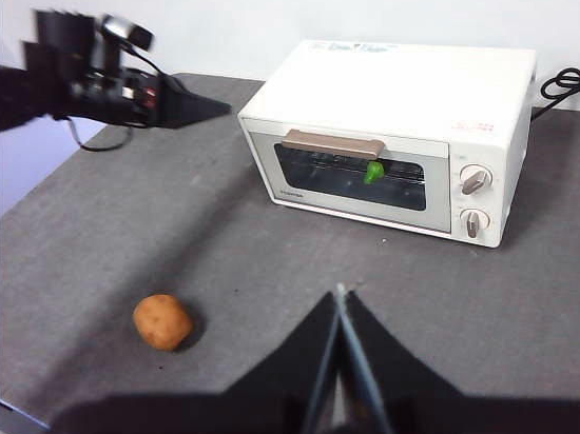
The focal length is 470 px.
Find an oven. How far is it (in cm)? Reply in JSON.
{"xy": [419, 85], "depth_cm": 63.0}
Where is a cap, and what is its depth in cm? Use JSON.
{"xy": [371, 172], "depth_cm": 63.6}
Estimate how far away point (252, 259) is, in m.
0.737
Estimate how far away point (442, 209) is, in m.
0.636
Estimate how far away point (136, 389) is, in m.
0.620
